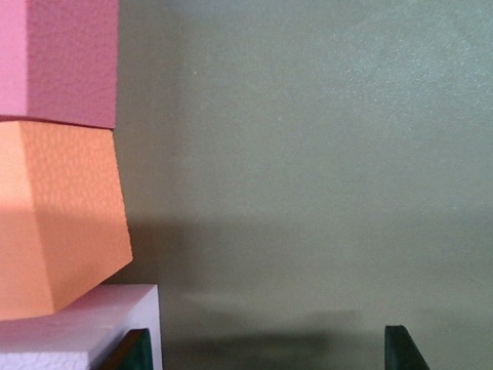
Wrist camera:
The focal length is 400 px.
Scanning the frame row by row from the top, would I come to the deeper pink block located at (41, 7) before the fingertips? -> Yep
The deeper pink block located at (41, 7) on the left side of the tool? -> Yep
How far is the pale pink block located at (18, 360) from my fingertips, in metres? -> About 0.086 m
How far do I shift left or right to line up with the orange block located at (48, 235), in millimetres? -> Left 66 mm
